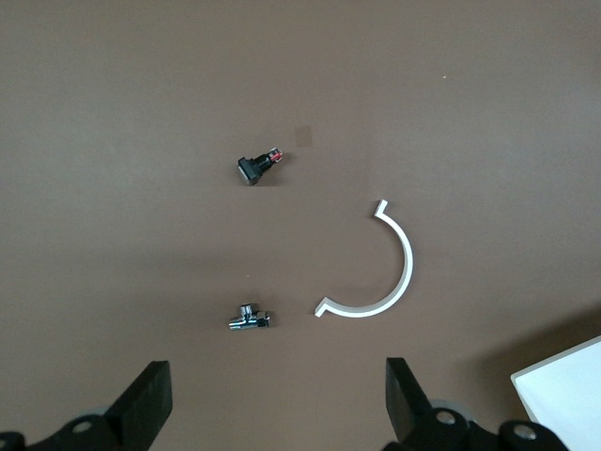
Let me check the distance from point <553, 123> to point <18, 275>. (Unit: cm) roughly 84.4 cm
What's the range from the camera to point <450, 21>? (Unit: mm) roughly 502 mm
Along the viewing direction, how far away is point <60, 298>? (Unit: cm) roughly 58.1 cm
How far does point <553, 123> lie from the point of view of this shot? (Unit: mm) roughly 503 mm
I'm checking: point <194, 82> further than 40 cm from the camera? yes
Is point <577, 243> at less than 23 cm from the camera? no
